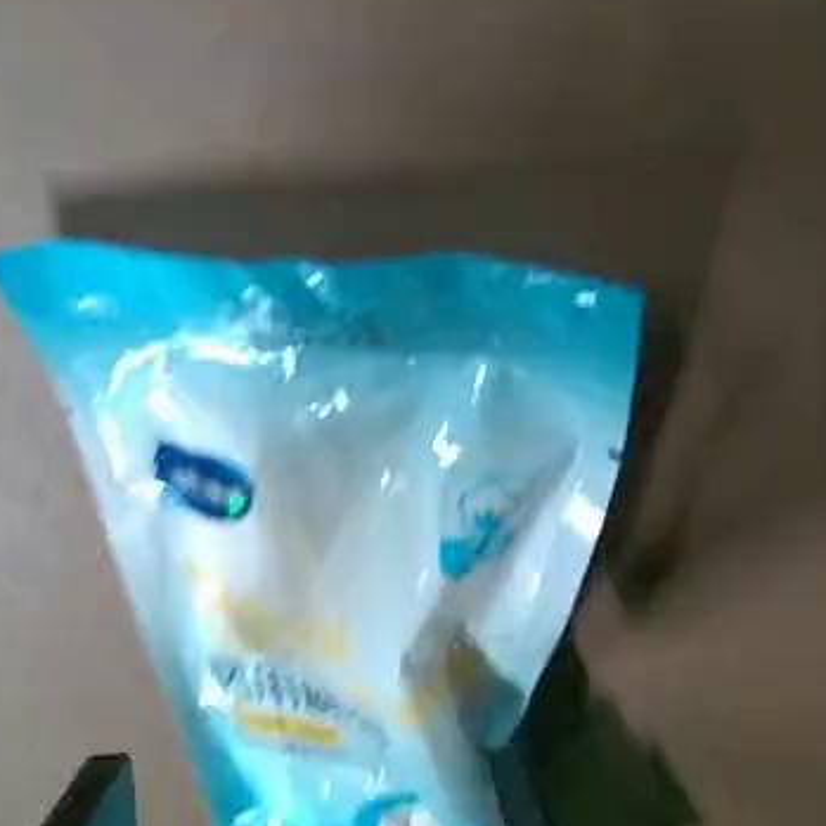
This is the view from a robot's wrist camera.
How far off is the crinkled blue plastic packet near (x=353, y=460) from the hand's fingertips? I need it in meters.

0.058 m.

